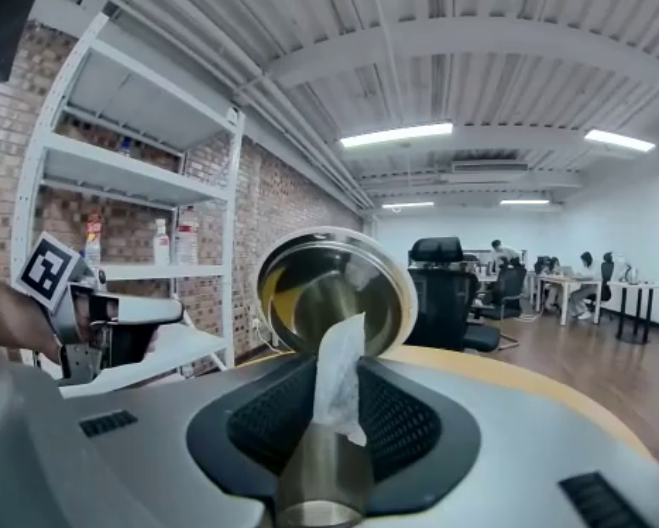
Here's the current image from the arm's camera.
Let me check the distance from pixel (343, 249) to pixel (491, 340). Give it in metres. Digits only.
1.79
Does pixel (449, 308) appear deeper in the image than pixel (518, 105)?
no
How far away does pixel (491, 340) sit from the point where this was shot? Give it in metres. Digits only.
1.32
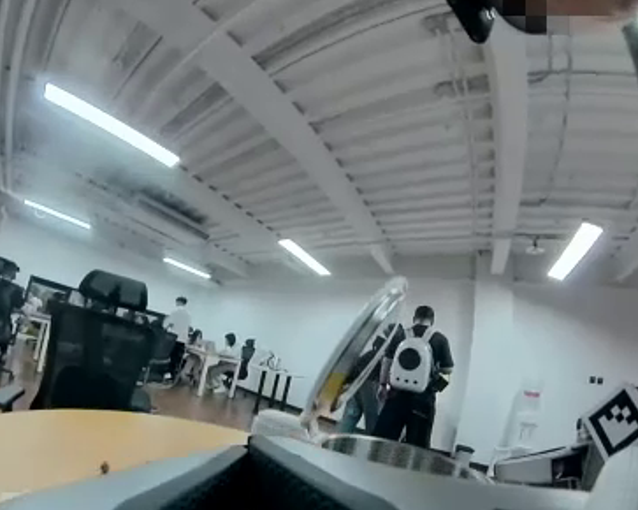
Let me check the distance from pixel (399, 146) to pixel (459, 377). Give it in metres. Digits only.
2.92
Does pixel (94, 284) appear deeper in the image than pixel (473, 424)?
no
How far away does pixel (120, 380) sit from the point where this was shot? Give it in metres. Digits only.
0.86
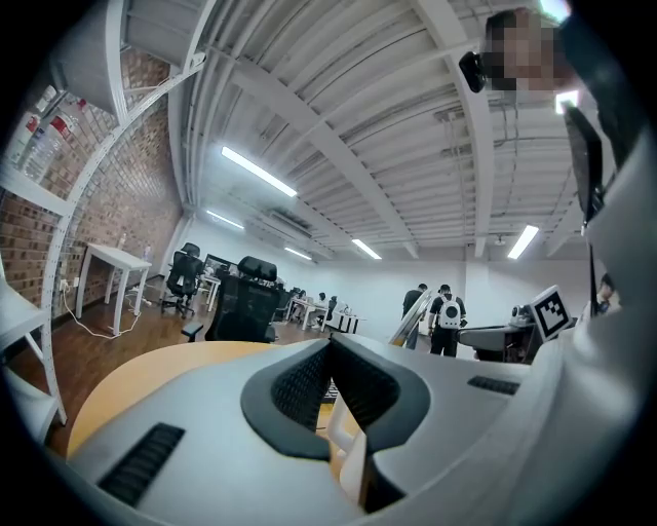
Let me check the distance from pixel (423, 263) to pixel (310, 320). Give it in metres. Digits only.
3.55
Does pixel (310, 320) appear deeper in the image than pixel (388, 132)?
yes
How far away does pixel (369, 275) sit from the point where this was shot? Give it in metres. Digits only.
4.63
